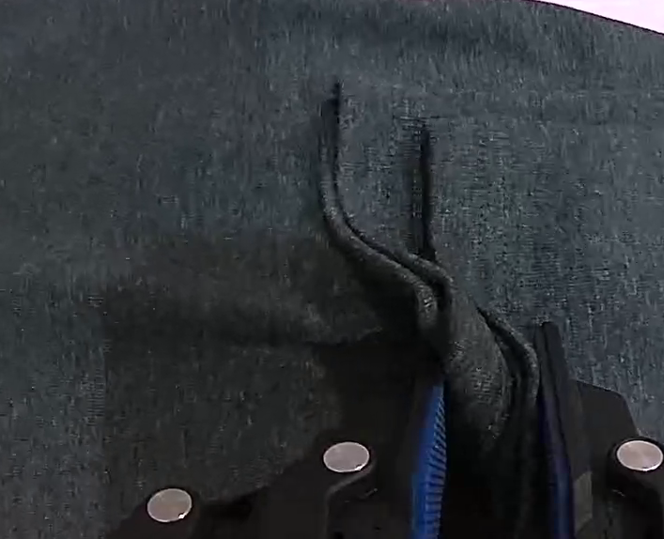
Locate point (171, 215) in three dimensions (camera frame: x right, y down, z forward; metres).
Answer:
(-0.040, -0.012, 0.140)

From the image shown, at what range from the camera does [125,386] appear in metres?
0.122

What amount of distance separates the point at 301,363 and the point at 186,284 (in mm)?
32

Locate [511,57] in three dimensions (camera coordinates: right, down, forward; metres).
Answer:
(0.051, -0.062, 0.155)

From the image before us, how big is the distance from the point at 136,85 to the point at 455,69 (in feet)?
0.309

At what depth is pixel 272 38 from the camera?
0.163m

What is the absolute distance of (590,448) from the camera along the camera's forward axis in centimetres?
7.6

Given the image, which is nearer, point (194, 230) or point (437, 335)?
point (437, 335)

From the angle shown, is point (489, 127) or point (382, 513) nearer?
point (382, 513)

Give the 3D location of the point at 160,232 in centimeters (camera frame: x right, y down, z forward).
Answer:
(-4.2, -0.8, 13.8)

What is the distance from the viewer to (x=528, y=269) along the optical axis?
0.125 meters

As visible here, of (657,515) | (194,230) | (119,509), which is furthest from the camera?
(194,230)

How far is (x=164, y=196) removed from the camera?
0.142m

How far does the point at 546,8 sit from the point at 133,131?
5.13 inches

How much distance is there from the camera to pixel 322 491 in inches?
2.91

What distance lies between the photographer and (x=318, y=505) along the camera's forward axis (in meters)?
0.071

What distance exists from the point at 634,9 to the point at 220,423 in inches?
8.00

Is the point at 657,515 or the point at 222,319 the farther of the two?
the point at 222,319

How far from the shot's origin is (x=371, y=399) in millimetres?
117

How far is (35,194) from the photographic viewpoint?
144mm

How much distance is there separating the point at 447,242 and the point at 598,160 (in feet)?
0.159

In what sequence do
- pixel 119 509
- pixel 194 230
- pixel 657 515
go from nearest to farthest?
pixel 657 515
pixel 119 509
pixel 194 230

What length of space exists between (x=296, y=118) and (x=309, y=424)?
7.9 centimetres
